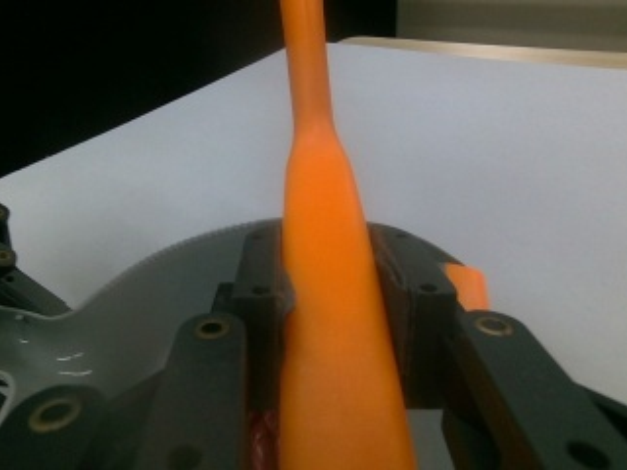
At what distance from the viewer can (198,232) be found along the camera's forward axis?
249 millimetres

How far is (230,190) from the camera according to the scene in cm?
27.9

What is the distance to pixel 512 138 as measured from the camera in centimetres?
28.2

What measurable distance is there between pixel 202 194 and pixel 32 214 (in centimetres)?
13.0

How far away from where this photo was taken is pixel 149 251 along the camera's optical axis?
0.789ft

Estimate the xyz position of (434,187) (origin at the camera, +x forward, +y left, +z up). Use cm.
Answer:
(25.2, -6.9, 2.8)

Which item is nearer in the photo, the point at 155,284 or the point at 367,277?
the point at 367,277

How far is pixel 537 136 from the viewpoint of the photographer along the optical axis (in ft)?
0.918

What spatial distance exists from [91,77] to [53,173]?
0.560 meters

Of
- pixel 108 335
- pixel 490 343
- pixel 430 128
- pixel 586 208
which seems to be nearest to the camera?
pixel 490 343

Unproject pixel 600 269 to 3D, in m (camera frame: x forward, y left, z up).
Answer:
(0.188, -0.121, -0.015)

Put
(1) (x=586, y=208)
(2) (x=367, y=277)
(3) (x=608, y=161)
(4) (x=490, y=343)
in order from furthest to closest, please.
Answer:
(3) (x=608, y=161)
(1) (x=586, y=208)
(2) (x=367, y=277)
(4) (x=490, y=343)

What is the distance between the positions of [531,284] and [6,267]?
21.3cm

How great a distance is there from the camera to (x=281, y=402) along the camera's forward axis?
7.4cm

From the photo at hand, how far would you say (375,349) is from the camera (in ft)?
0.251

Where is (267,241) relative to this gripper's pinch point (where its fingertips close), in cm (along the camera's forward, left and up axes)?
(-1.4, 1.3, 0.5)

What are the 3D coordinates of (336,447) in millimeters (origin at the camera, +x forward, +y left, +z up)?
(64, -3, -32)

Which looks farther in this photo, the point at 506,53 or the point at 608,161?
the point at 506,53

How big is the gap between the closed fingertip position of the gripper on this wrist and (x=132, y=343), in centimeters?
10.0

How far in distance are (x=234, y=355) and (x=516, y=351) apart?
0.042 m

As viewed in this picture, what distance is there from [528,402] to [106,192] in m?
0.310

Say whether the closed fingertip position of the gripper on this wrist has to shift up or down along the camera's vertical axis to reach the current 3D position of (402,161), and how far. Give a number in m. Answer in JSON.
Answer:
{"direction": "up", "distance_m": 0.054}

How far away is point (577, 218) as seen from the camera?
0.214 metres

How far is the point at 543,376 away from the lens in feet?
0.193

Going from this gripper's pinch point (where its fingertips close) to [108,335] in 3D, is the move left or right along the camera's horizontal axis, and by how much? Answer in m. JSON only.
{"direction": "left", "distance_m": 0.082}

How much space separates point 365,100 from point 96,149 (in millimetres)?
239
